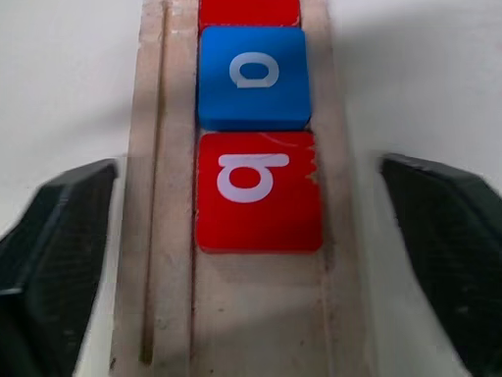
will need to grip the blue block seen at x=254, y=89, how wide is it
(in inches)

Roughly 1.2 inches.

